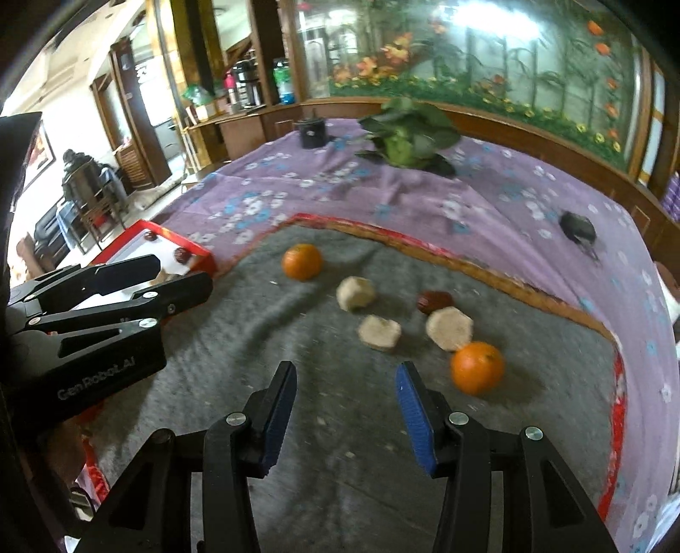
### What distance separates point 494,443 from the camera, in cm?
Approx. 6.4cm.

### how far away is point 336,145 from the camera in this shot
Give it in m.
Approx. 0.460m.

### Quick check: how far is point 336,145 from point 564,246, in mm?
Approx. 442mm.

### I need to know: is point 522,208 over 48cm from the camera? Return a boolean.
False

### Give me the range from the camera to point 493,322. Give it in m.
Approx. 0.181m.

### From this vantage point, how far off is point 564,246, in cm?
Approx. 23.4cm.

